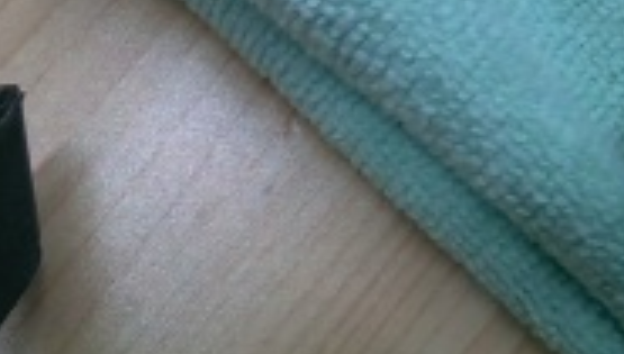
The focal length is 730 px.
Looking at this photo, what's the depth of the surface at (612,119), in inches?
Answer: 3.6 inches.
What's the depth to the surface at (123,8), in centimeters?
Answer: 11.1 centimeters.
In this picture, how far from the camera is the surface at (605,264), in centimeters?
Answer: 8.5 centimeters.
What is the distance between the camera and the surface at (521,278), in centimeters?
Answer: 9.4 centimeters.
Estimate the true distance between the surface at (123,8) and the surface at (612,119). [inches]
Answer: 2.8 inches.
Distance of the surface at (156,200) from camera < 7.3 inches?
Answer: Yes.
